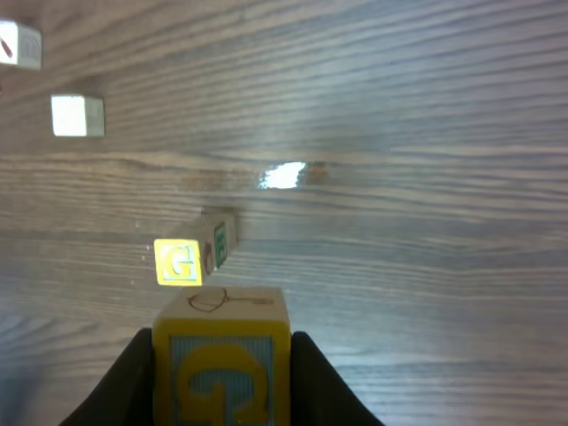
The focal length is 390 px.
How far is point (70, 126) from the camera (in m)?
0.307
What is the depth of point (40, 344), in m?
0.393
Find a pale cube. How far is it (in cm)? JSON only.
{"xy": [77, 110], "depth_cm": 30.4}
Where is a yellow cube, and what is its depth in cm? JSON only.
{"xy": [221, 337], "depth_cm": 8.2}
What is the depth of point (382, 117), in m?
0.279
